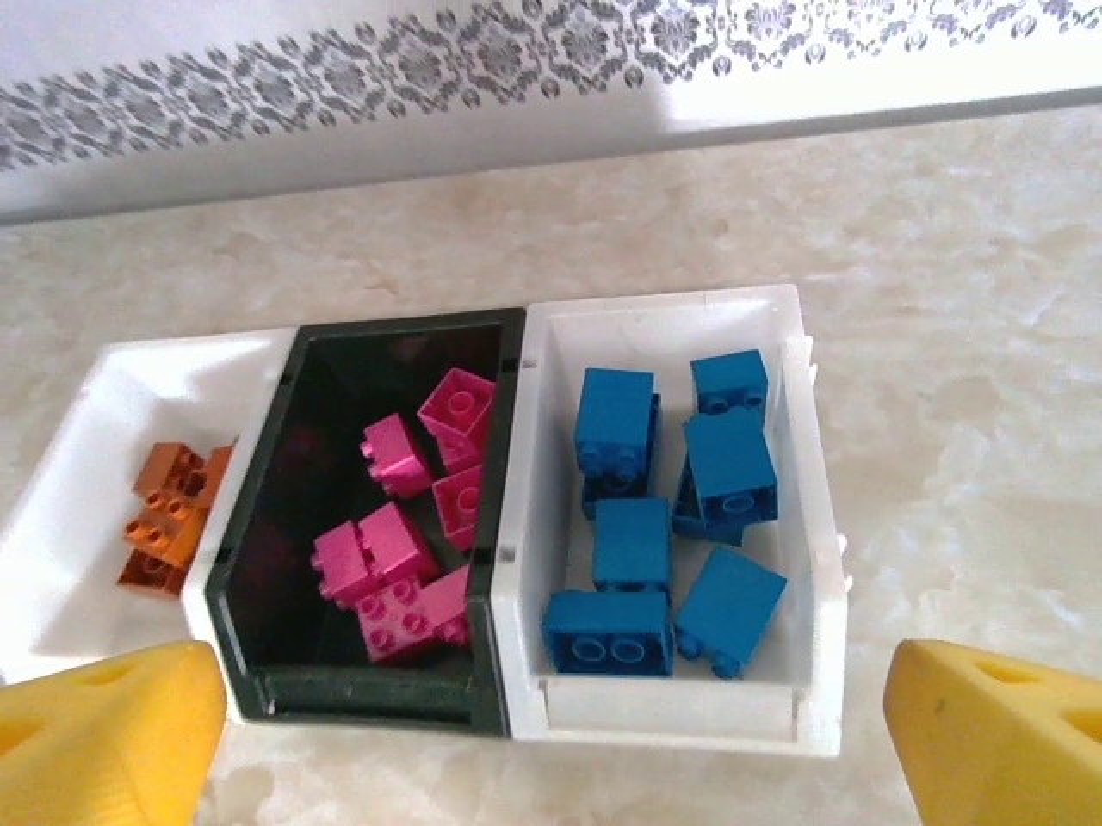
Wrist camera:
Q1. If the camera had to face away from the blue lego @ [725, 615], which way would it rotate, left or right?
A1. left

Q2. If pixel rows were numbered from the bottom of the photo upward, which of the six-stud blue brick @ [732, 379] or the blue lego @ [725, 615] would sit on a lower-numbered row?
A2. the blue lego

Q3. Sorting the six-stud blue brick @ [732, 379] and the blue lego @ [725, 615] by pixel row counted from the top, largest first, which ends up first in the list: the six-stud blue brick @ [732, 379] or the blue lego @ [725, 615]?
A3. the blue lego

